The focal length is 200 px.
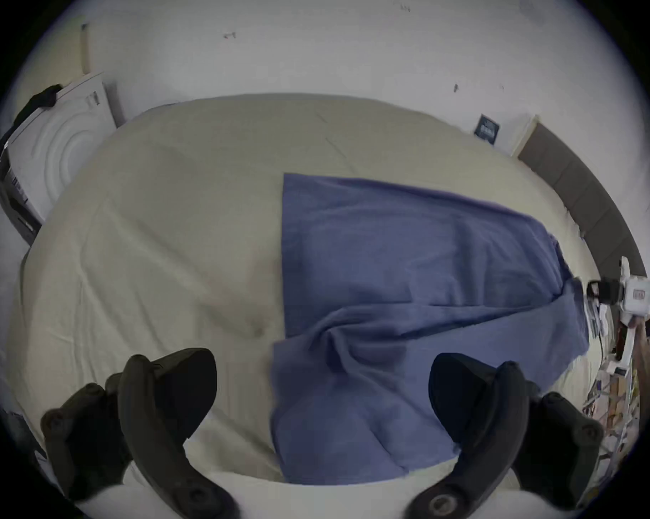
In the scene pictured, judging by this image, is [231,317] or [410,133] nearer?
[231,317]

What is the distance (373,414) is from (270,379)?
79 mm

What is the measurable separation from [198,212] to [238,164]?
0.099 m

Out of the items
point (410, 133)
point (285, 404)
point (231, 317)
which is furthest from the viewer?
point (410, 133)

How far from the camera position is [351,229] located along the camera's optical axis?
0.206 metres

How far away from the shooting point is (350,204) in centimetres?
22.4

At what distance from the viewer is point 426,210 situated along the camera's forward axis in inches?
8.96

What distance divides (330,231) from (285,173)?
0.114 m

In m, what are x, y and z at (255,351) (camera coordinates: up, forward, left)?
(-0.069, 0.135, 0.052)

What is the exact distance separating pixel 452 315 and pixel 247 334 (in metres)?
0.178

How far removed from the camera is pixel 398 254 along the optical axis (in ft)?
0.630

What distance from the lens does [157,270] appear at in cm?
15.5

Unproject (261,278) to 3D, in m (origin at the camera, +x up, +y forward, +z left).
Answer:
(-0.017, 0.167, 0.054)

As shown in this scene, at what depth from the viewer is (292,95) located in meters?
0.533

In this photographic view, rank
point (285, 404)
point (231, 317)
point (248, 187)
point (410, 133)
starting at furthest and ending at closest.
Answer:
point (410, 133) → point (248, 187) → point (231, 317) → point (285, 404)

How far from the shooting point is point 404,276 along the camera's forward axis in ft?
0.590

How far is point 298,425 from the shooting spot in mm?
109

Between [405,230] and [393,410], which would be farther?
[405,230]

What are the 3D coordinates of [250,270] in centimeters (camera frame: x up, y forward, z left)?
(-1.0, 16.9, 6.6)

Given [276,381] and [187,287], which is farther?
[187,287]

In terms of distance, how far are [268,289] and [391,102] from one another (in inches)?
36.56

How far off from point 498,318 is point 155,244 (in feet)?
1.250

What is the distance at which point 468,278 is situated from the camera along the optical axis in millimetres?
184
